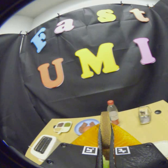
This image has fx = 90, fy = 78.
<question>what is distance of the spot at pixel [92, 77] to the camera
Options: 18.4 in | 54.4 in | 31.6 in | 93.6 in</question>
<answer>31.6 in</answer>
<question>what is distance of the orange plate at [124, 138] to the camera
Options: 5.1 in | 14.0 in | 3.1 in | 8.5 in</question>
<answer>3.1 in</answer>
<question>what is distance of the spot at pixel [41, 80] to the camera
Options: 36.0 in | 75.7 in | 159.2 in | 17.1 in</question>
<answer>36.0 in</answer>
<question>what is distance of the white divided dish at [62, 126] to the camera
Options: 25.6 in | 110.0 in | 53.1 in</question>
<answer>25.6 in</answer>
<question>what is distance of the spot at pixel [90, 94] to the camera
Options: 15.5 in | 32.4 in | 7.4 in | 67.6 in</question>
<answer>32.4 in</answer>
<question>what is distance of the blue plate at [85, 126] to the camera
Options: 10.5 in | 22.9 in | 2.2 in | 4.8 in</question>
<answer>22.9 in</answer>
